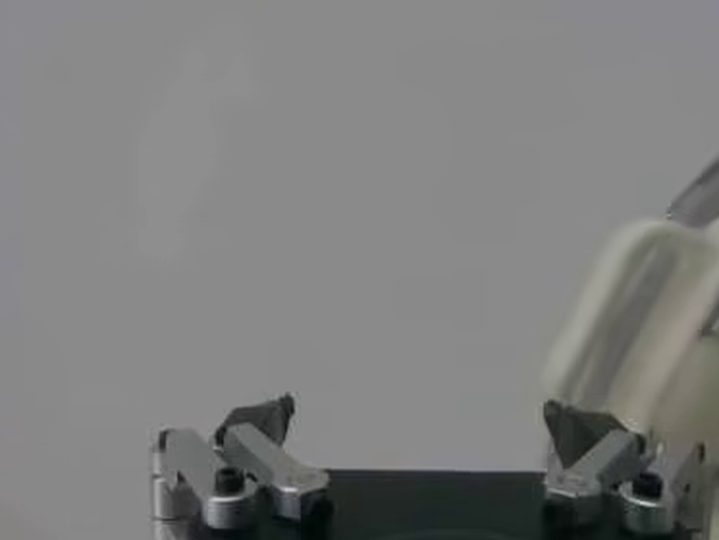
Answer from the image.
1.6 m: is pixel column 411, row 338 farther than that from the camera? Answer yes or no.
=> no
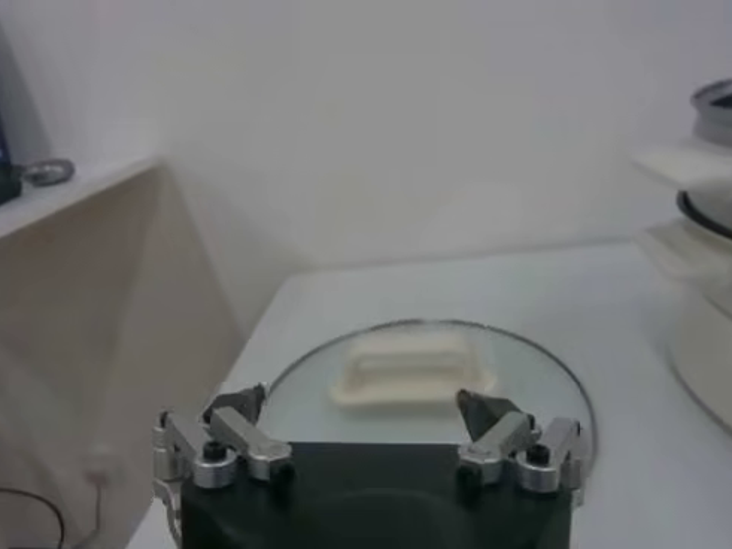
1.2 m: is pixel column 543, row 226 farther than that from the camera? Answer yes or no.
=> no
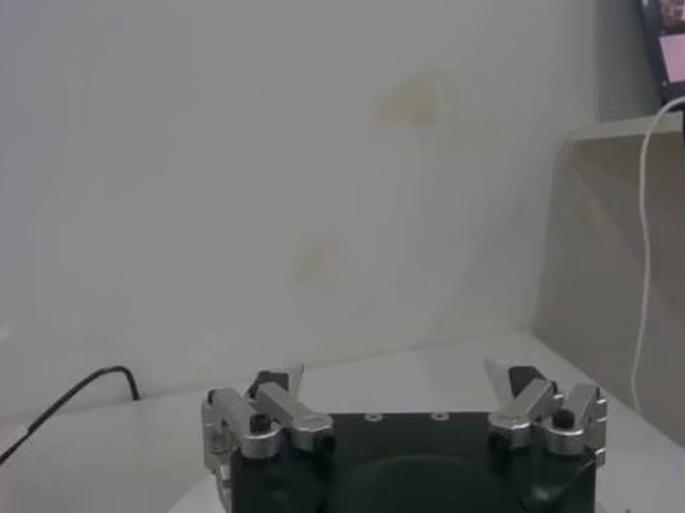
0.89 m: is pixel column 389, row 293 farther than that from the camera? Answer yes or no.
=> no
